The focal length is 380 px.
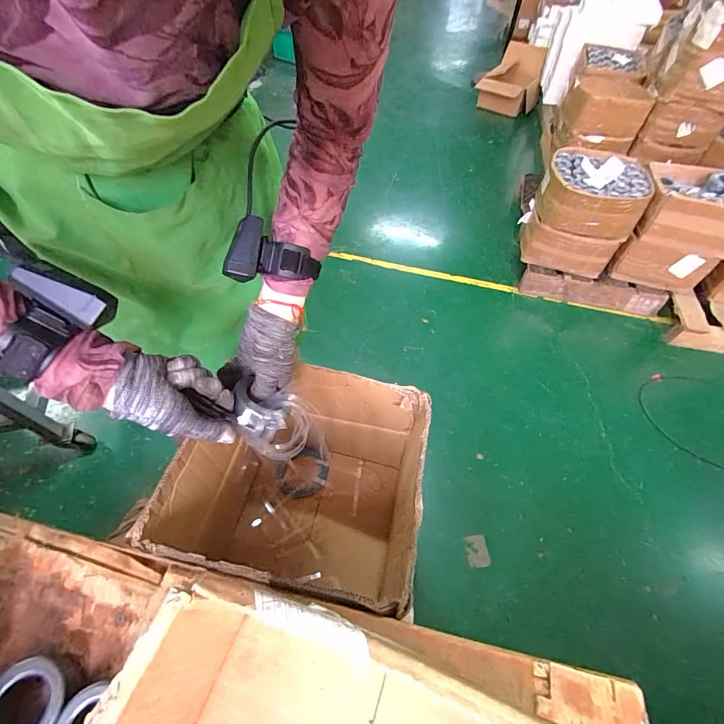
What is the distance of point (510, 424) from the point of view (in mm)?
1261

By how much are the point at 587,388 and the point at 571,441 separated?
255 millimetres

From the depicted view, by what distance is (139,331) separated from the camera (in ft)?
1.946

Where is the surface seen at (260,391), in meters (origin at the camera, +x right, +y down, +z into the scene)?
(-0.116, 0.034, 0.432)

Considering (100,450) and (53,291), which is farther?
(100,450)

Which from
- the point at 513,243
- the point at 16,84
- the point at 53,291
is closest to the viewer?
the point at 16,84

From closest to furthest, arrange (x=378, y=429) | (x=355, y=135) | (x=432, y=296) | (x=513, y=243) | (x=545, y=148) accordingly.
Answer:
(x=355, y=135), (x=378, y=429), (x=432, y=296), (x=513, y=243), (x=545, y=148)

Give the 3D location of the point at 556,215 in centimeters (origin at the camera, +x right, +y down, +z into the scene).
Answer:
(72.8, -54.9, 141.3)

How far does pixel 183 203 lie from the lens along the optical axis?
0.405 m

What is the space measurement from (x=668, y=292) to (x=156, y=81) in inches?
72.80

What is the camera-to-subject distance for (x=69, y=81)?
224mm

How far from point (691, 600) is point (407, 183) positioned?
6.478ft

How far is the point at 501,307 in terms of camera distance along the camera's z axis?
1.603m

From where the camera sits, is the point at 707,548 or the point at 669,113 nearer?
the point at 707,548

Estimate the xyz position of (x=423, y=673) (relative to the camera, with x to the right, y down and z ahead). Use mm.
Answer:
(38, 194, 234)

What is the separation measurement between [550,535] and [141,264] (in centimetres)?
118.6

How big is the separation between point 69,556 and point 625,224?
1.677 metres

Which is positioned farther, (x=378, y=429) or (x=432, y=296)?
(x=432, y=296)

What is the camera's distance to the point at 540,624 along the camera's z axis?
3.094 ft

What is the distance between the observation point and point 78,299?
1.008ft

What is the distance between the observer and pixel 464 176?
215.5 cm

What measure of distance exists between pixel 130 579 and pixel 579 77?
255.8 centimetres

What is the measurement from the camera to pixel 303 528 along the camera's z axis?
0.718 metres
